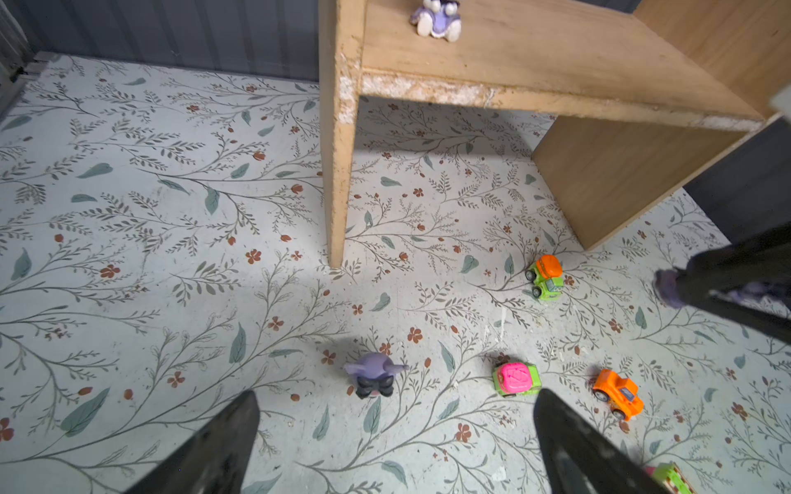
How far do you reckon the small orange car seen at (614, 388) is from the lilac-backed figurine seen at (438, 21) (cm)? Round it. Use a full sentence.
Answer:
As the crow flies, the small orange car seen at (614, 388) to the lilac-backed figurine seen at (438, 21) is 37cm.
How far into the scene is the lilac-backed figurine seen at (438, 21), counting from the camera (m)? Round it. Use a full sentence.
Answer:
Measured from the camera, the lilac-backed figurine seen at (438, 21) is 0.18m away.
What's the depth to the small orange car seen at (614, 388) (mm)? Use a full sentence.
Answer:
From where the picture was taken, the small orange car seen at (614, 388) is about 299mm away.
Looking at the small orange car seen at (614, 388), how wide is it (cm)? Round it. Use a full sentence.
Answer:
The physical width of the small orange car seen at (614, 388) comes out to 3cm.
